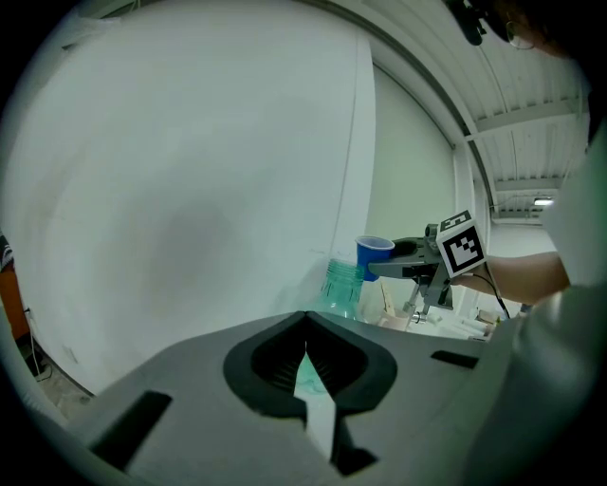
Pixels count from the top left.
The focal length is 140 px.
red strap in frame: No.
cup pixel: [374, 256]
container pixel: [343, 286]
